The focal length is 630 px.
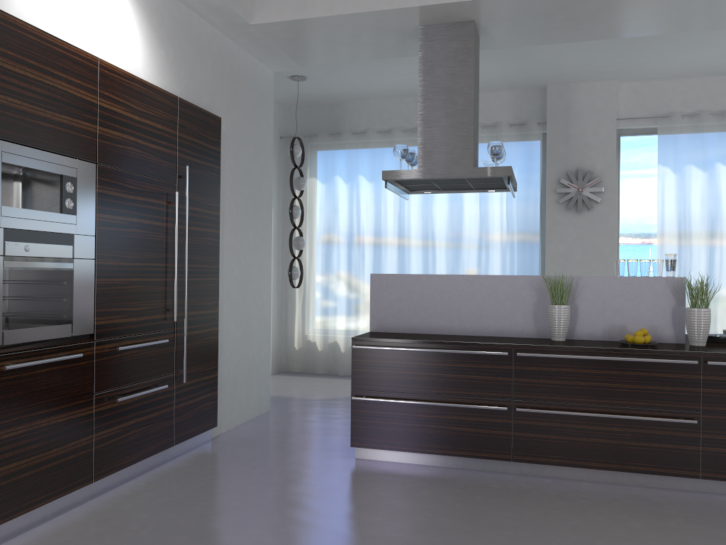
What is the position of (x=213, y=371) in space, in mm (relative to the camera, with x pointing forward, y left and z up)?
(4808, 1147, -756)

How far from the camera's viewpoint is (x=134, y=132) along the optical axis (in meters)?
3.86

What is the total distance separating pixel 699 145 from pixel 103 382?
21.0 ft

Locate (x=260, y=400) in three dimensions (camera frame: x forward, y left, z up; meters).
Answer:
(5.76, 0.94, -1.17)

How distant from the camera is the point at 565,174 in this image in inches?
283

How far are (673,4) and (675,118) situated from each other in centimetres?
282

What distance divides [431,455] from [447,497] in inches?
24.1

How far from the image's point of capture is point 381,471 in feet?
13.6

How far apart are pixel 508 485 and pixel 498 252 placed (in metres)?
3.93

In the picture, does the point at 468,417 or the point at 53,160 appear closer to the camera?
the point at 53,160

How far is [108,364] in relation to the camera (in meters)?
3.66

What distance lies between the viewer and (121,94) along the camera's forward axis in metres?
3.74

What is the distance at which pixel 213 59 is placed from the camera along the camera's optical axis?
4880 mm

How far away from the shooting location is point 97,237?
355 cm

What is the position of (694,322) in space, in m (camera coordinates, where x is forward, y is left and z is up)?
(4.05, -2.14, -0.32)

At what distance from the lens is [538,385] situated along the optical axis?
403 centimetres

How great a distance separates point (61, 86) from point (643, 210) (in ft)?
20.3

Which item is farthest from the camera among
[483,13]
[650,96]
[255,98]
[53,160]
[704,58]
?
[650,96]

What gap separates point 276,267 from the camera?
8.17 metres

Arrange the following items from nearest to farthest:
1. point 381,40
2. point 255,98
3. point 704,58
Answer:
point 381,40
point 255,98
point 704,58

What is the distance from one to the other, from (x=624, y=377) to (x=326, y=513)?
1.99 m

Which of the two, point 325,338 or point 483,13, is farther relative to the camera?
point 325,338

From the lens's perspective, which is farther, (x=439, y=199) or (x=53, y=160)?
(x=439, y=199)
